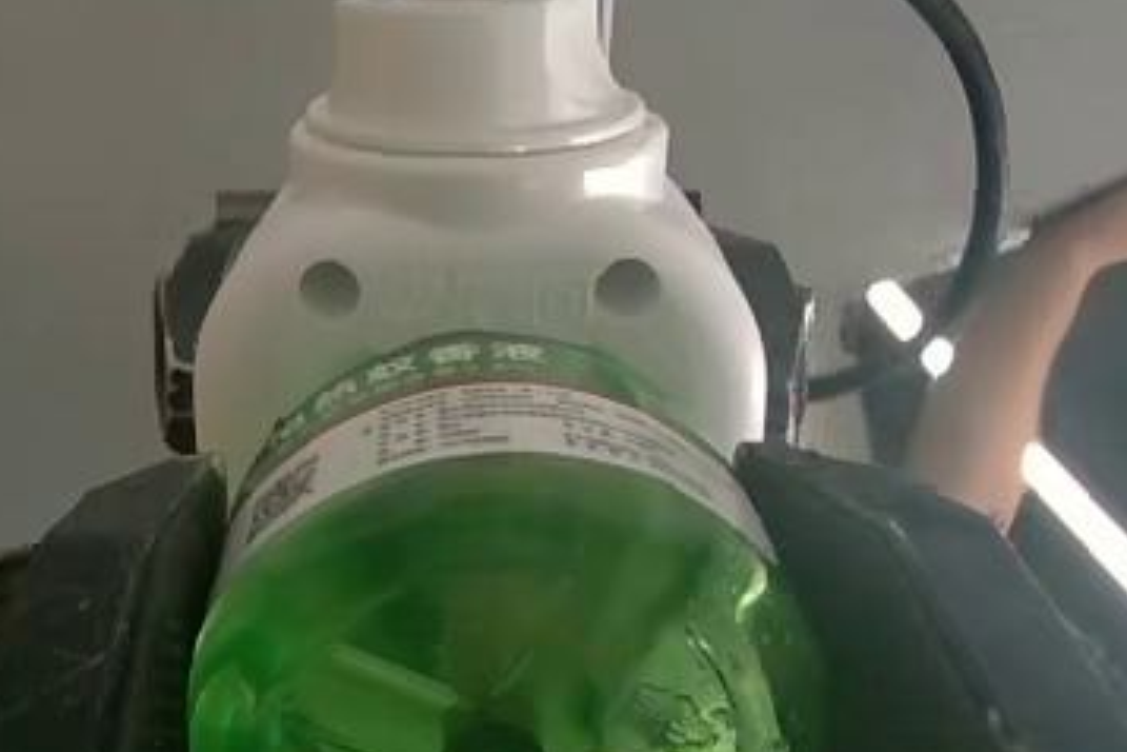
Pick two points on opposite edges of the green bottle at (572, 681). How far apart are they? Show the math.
Real size ~ 3.8 cm
Edges: (207, 622), (812, 720)
Apparent size = sqrt((812 - 207)**2 + (720 - 622)**2) = 613 px
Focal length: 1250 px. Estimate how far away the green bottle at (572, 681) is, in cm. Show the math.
Depth = focal length * real size / apparent size = 1250 * 3.8 / 613 = 7.7 cm
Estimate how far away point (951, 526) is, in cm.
7.8
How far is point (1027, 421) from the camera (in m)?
0.80
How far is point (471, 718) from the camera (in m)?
0.08
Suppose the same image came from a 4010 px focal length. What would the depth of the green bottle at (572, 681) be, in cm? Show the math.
Depth = focal length * real size / apparent size = 4010 * 3.8 / 613 = 24.9 cm
